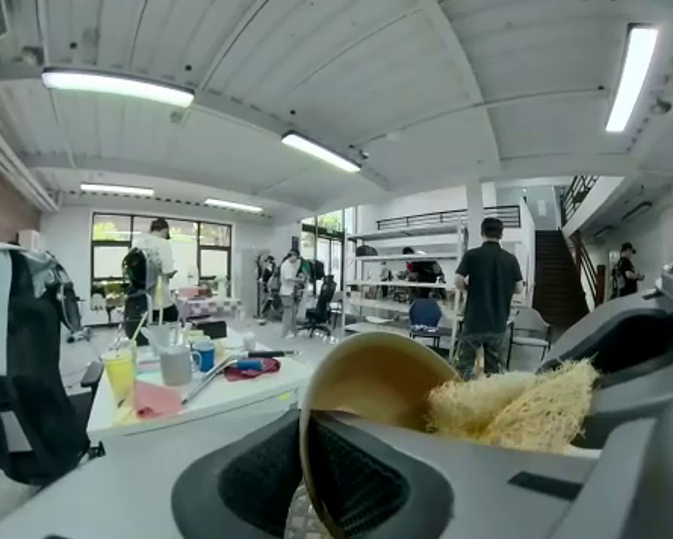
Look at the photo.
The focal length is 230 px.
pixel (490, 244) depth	1.7 m
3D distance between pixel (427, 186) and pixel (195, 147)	3.6 m
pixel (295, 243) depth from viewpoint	5.3 m
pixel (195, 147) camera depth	2.7 m
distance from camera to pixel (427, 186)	3.8 m
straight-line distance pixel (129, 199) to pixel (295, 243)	3.9 m
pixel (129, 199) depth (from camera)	3.6 m
